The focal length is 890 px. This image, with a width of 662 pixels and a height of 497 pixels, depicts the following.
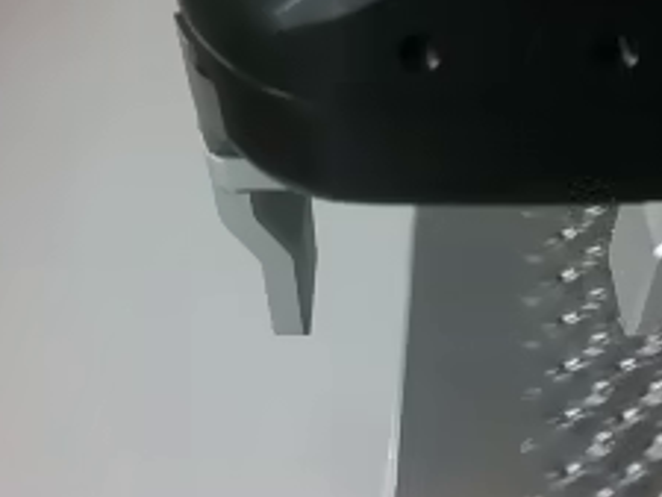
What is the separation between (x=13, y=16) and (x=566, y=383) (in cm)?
169.1

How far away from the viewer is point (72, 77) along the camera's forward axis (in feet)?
5.36

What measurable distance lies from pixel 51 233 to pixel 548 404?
1212 mm

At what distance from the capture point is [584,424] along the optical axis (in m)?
0.31

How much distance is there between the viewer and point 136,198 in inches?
55.30

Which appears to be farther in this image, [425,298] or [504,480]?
[425,298]

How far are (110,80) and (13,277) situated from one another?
16.07 inches

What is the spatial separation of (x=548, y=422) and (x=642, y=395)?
1.38 inches

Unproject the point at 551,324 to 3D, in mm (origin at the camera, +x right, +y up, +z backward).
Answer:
(84, -29, -335)

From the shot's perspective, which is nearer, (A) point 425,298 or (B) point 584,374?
(B) point 584,374

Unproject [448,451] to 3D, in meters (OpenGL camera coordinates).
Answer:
(0.042, -0.072, -0.314)

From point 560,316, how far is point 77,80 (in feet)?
4.68

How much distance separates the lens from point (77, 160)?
1499 millimetres

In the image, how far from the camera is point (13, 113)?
161.2 cm

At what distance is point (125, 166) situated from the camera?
4.785ft

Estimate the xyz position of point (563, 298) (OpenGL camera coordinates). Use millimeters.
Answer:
(90, -19, -340)

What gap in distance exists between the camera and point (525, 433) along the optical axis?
31.2 centimetres

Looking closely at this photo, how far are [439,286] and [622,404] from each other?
0.09 m

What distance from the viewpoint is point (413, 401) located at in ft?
1.08

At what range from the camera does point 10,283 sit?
4.508 ft
